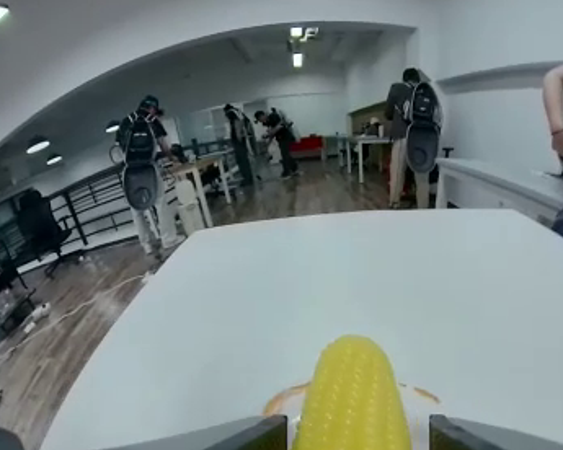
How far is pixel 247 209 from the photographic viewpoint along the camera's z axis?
11.745 ft

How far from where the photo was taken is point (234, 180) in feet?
16.802

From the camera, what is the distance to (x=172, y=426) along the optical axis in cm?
12.7

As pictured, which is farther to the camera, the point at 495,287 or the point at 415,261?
the point at 415,261

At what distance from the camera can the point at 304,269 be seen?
0.893ft

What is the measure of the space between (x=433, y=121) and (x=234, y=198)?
3.228 metres

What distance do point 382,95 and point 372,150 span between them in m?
1.343

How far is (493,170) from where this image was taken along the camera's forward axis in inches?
35.44

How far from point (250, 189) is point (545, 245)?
15.389ft

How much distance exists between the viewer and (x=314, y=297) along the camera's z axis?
0.221m

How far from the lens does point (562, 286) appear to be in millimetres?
150

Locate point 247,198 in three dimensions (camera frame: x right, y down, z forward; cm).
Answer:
(-54.9, -43.4, 419.2)

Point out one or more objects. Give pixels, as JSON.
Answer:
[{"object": "pale plate", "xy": [283, 397]}]

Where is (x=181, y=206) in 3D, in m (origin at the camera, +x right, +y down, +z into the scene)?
(-0.998, -0.210, 2.601)

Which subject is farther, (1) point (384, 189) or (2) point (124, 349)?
(1) point (384, 189)

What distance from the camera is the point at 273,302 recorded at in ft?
0.750

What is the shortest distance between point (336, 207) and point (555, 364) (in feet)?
9.805

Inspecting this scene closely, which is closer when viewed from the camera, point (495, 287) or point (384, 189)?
point (495, 287)
